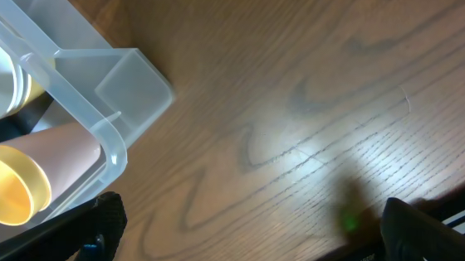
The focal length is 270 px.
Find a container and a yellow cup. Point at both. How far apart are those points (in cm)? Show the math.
Container: pixel (108, 88), depth: about 30.3 cm
Yellow cup: pixel (17, 186), depth: about 22.7 cm
Difference across the image: about 10.0 cm
Depth difference = 30.3 - 22.7 = 7.6 cm
Distance = sqrt(difference across the image^2 + depth difference^2) = sqrt(10.0^2 + 7.6^2) = 12.6 cm
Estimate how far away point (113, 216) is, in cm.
9.1
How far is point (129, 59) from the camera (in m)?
0.286
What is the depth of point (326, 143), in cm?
28.8
